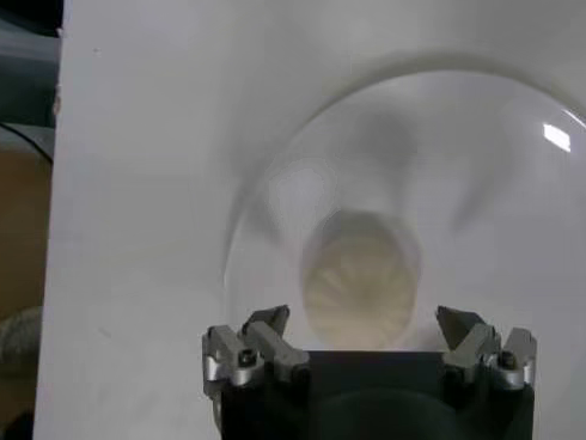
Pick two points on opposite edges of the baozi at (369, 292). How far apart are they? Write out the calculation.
True span: about 8.2 cm
Edges: (304, 292), (414, 292)
Span in pixels = 414 - 304 = 110 px
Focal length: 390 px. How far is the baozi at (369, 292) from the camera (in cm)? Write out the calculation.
Depth = focal length * true span / span in pixels = 390 * 8.2 / 110 = 29.1 cm
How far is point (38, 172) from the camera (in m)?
0.86
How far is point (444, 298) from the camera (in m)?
0.30
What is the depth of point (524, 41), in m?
0.29
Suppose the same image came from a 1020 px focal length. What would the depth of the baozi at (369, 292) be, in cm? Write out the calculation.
Depth = focal length * true span / span in pixels = 1020 * 8.2 / 110 = 76.0 cm
